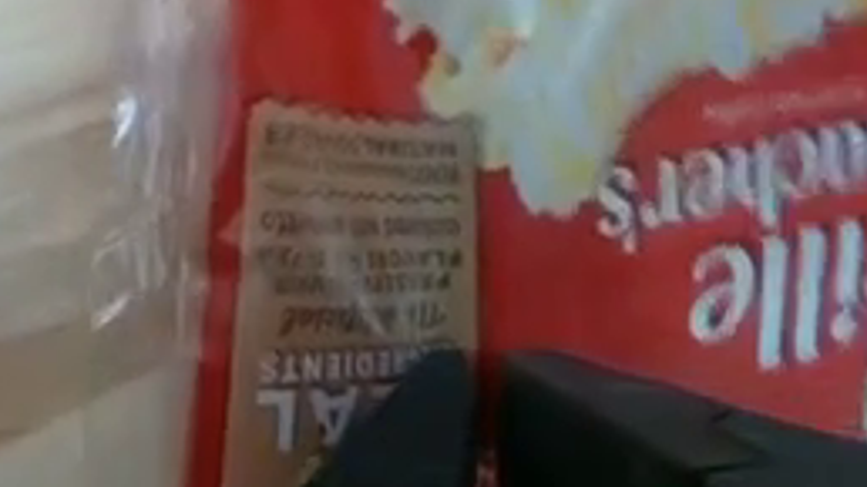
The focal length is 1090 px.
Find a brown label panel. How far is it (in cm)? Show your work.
Pixel: (344, 273)
Opposite edges: (237, 331), (472, 350)
Apparent size = √((472 - 237)² + (350 - 331)²) = 236 px
Actual size ≈ 2.5 cm
Distance = focal length · actual size / apparent size = 1090 · 2.5 / 236 = 11.5 cm
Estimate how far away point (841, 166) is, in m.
0.13
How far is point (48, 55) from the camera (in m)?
0.11
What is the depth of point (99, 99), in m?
0.11
